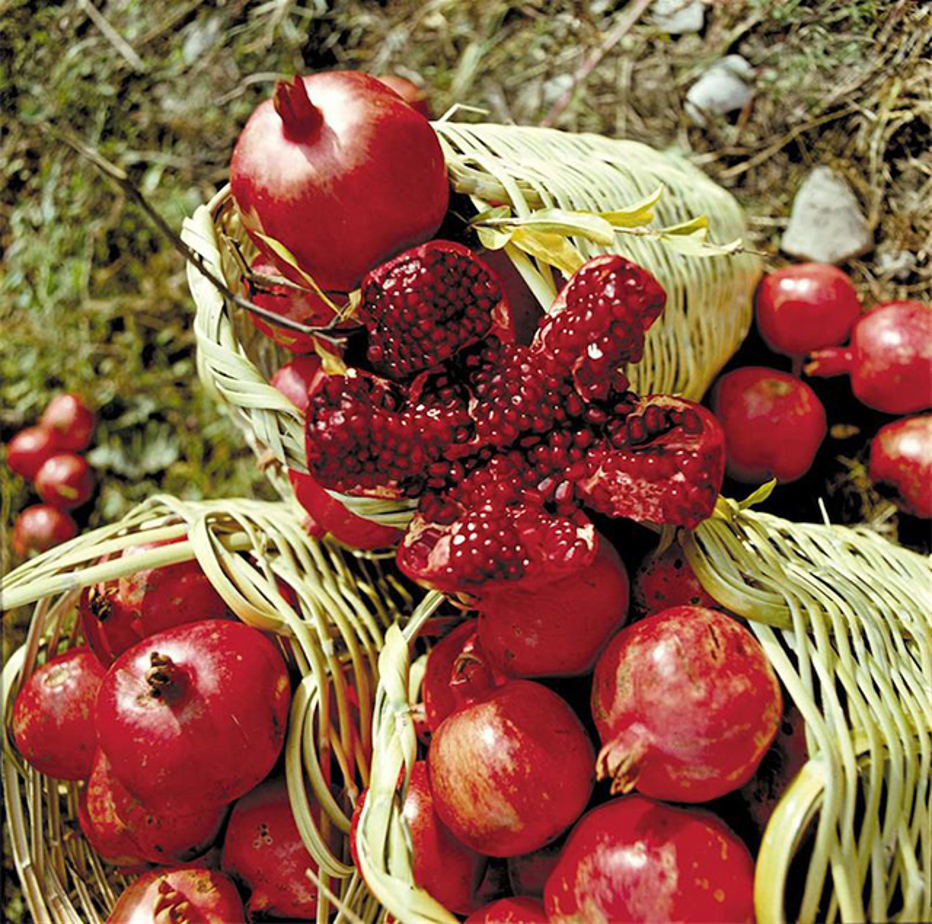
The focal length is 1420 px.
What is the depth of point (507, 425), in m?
0.668
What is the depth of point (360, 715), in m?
0.751
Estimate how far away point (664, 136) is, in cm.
100.1
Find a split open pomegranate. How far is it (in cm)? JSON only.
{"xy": [508, 419], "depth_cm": 66.8}
